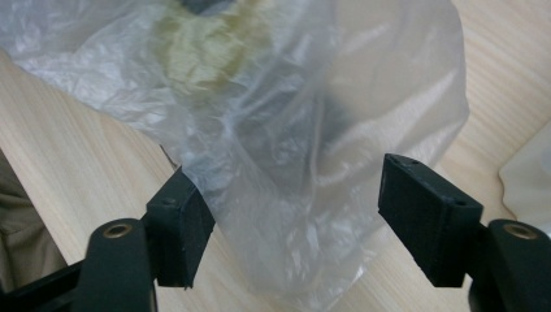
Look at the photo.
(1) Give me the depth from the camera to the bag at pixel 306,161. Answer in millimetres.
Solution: 195 millimetres
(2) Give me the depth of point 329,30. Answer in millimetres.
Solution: 235 millimetres
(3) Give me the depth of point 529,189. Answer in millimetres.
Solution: 175 millimetres
